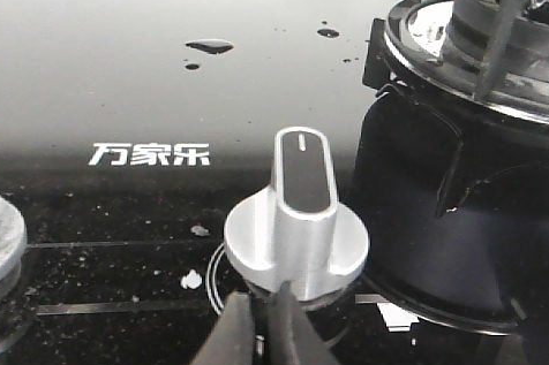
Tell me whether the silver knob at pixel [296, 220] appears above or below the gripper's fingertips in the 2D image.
above
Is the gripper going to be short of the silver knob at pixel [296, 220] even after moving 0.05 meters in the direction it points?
no
